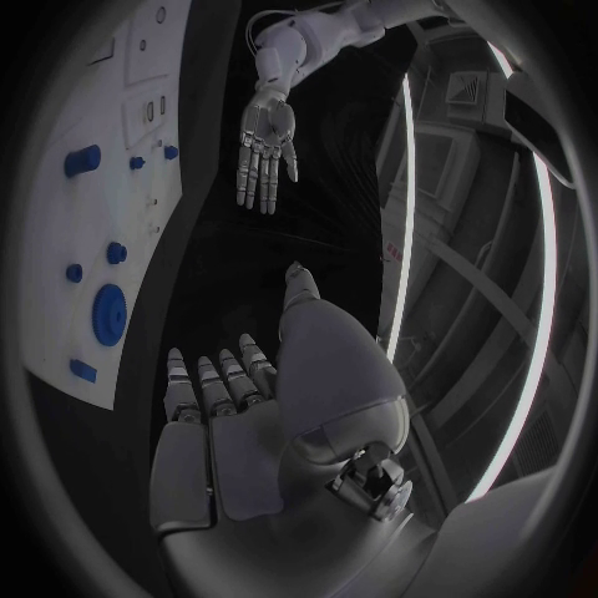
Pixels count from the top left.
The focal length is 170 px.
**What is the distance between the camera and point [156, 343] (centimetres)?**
28.1 centimetres.

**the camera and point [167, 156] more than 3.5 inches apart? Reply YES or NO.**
YES.

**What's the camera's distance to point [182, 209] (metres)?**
0.355 metres.

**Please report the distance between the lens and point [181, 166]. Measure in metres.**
0.287 metres.

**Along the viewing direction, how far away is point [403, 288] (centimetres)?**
103.4 centimetres.

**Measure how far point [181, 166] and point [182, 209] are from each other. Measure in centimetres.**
9.6 centimetres.

